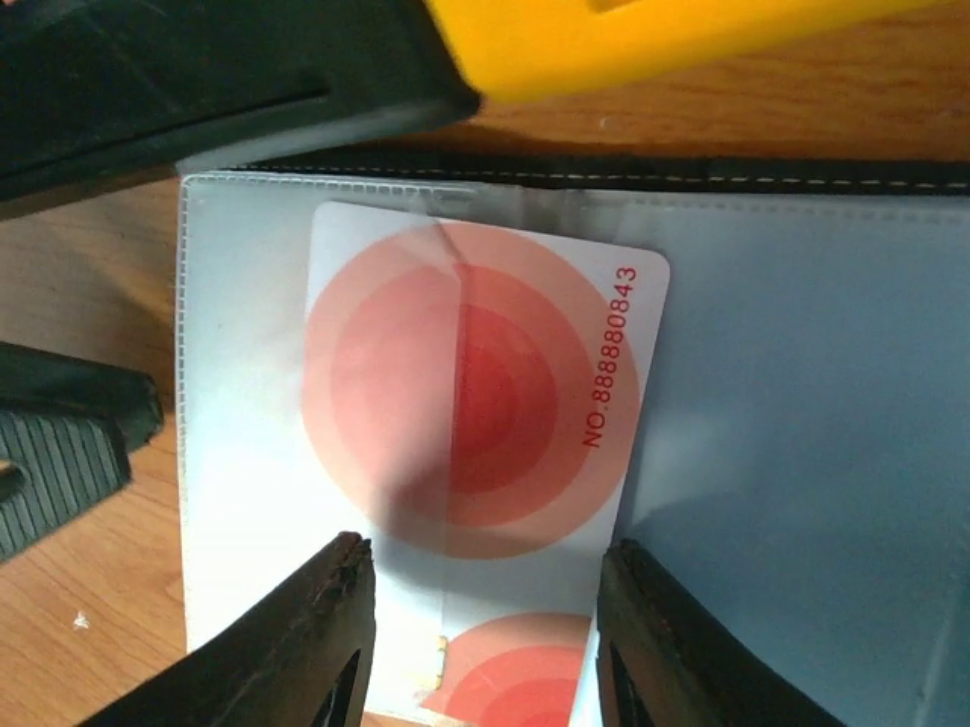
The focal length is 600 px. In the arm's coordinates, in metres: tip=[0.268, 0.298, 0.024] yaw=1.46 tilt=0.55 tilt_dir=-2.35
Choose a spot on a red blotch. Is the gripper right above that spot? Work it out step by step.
Red blotch: pixel (478, 394)
Where the gripper would land: (498, 557)
Offset right in the image ≈ -0.003 m
Offset up in the image ≈ 0.028 m
Image right, in the arm's axes = (cos(yaw), sin(yaw)) = (cos(1.46), sin(1.46)) = (0.111, 0.994)
Image up, in the arm's axes = (-sin(yaw), cos(yaw)) = (-0.994, 0.111)
Move = offset right * image right + offset up * image up = -0.003 * (0.111, 0.994) + 0.028 * (-0.994, 0.111) = (-0.028, 0.000) m
Goal = tip + move = (0.268, 0.298) + (-0.028, 0.000) = (0.240, 0.298) m
Length of the move = sqrt((-0.028)^2 + 0.000^2) = 0.028 m
Lined up (within 0.02 m)? 0.028 >= 0.02, so no
